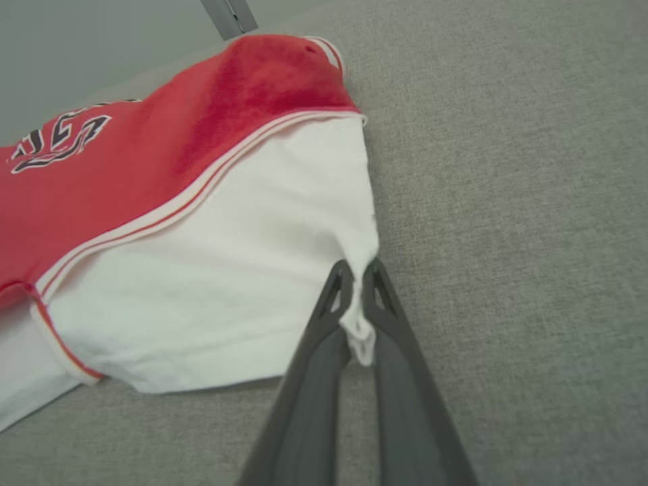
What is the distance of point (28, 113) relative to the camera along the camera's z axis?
765 mm

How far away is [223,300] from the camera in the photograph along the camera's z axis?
0.413 feet

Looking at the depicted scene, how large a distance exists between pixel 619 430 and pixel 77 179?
24.2 centimetres

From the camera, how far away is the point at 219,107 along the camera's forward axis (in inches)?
6.26

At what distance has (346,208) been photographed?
12.3cm

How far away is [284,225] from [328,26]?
20.8 centimetres

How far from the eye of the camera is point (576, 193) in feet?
0.38

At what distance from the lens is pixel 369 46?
0.21m

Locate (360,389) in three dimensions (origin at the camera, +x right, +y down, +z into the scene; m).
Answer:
(0.012, 0.048, 0.107)

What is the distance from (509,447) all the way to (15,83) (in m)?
1.02

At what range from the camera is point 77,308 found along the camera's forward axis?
0.14 metres

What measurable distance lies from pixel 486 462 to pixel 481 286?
52 mm

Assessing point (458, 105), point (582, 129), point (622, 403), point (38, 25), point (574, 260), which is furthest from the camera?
point (38, 25)

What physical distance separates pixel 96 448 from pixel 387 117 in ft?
0.63

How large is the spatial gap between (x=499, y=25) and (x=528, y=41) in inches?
1.02

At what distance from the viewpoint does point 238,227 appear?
0.14 metres

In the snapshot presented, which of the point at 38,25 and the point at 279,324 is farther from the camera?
the point at 38,25

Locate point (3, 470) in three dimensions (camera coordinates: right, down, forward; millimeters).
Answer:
(-136, 97, 139)

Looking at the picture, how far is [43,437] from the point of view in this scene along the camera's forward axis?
140 mm

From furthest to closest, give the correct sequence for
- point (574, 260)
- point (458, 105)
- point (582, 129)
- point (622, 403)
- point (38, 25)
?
point (38, 25), point (458, 105), point (582, 129), point (574, 260), point (622, 403)

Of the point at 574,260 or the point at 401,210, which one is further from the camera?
the point at 401,210

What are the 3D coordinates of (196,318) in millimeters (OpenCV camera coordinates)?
(-47, 28, 127)

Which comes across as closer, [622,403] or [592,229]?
[622,403]
